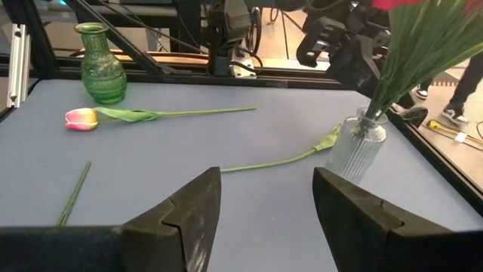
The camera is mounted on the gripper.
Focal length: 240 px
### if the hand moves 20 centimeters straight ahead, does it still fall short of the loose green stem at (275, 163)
Yes

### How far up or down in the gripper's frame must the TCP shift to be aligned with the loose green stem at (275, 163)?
Down: 11.9 centimeters

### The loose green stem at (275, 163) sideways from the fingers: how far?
Right: 3.8 centimeters

